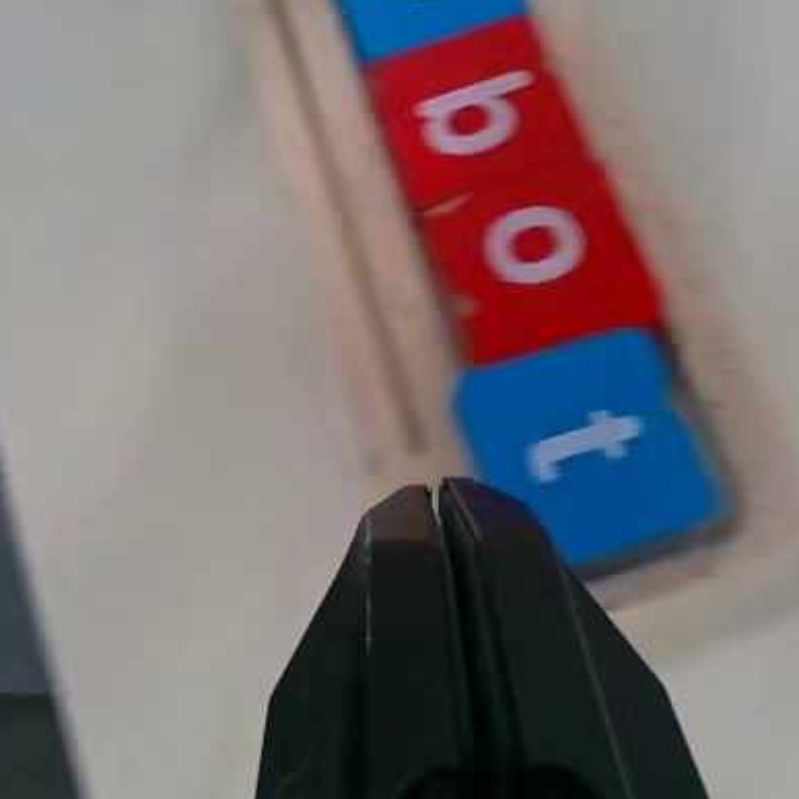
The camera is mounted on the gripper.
Q: Judging by the image, how wide do you think the red block at (474, 112) is?
A: The estimated width of the red block at (474, 112) is 0.031m.
